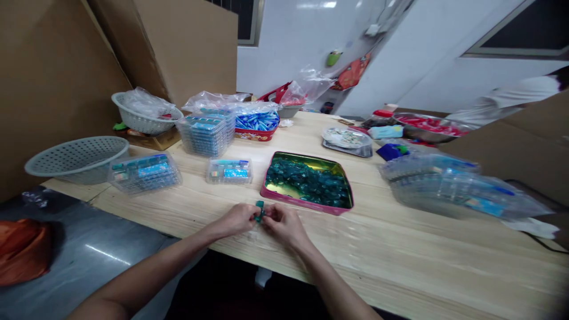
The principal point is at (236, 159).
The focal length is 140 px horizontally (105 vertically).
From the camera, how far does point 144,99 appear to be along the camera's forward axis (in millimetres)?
478

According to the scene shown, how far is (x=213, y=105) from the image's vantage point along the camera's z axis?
0.757m

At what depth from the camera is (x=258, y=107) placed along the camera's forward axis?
0.777 m

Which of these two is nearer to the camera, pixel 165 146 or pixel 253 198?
pixel 253 198

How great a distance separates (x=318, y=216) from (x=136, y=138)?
76.1 centimetres

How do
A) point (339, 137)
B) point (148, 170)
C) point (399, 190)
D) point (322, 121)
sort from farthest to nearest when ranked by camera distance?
point (322, 121) → point (339, 137) → point (399, 190) → point (148, 170)

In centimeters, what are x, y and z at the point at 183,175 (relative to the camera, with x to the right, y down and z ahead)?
(-18.8, 7.3, 49.0)

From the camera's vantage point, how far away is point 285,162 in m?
0.522

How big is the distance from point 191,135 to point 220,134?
10.3cm

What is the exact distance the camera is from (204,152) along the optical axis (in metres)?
0.559

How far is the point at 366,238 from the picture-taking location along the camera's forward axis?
1.145ft

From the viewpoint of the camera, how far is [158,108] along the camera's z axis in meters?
0.539

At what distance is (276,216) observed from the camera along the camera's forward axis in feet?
1.171

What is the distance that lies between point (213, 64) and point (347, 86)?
140.6 cm

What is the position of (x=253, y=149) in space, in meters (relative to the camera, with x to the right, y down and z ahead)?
(0.077, -0.063, 0.635)

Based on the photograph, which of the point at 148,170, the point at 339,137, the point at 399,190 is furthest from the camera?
the point at 339,137

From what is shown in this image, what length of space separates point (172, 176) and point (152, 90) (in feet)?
1.814

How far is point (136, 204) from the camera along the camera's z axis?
1.296 ft

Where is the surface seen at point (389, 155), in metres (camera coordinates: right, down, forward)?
(0.691, -0.024, 0.628)

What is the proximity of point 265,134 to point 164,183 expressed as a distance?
0.499 meters

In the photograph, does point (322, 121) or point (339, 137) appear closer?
point (339, 137)

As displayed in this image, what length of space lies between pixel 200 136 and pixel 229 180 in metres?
0.223
